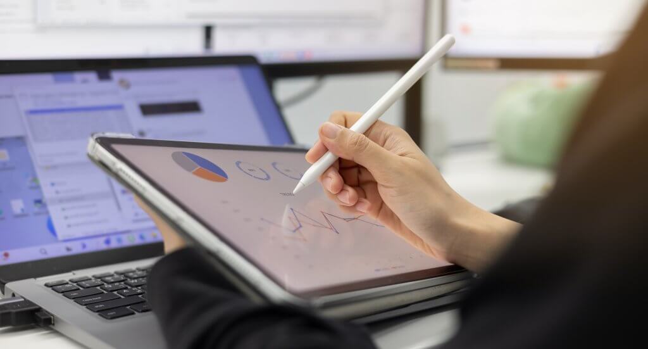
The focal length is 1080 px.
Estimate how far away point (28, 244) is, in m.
0.918
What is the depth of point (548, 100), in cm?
156.9
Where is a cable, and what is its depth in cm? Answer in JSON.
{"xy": [304, 92], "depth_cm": 140.1}
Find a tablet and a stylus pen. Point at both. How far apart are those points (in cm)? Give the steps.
Tablet: at (269, 222), depth ≈ 79.5 cm
Stylus pen: at (380, 107), depth ≈ 89.1 cm
Offset across the image ≈ 12.5 cm
Depth offset = 89.1 − 79.5 = 9.6 cm
Total distance = √(offset across the image² + depth offset²) = √(12.5² + 9.6²) = 15.8 cm
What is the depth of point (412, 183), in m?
0.849
